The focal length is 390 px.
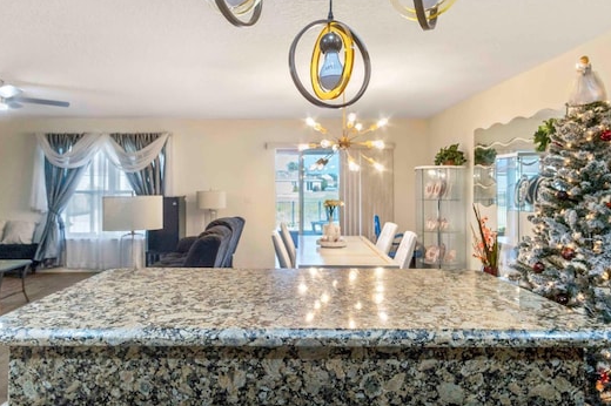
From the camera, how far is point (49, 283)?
212 inches

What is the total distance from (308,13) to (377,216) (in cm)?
411

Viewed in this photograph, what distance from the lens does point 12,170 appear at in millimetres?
6029

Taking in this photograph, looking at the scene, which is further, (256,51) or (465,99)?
(465,99)

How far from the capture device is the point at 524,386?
0.84 metres

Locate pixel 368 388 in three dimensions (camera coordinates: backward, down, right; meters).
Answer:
(-0.83, 0.39, 0.13)

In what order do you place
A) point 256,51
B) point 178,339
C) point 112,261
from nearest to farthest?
point 178,339 < point 256,51 < point 112,261

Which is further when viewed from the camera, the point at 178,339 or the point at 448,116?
the point at 448,116

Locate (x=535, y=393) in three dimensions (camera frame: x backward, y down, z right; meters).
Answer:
(-0.84, 0.39, 0.48)

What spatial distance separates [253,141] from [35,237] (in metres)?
3.68

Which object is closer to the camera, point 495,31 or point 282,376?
point 282,376

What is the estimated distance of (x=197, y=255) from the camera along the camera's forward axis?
10.5 feet

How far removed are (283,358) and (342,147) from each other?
3.43 m

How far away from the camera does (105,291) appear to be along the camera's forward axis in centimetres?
106

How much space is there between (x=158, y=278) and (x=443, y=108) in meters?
4.89

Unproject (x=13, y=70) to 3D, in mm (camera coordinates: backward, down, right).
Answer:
(-3358, -1179, -2602)

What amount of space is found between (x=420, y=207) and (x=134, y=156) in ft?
14.0

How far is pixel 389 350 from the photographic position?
2.73 feet

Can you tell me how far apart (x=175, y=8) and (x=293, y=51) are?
1.18 meters

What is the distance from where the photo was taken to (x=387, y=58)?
10.2 ft

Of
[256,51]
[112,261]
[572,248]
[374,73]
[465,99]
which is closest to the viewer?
[572,248]

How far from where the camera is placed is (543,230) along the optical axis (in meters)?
1.92

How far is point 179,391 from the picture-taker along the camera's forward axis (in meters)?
0.82
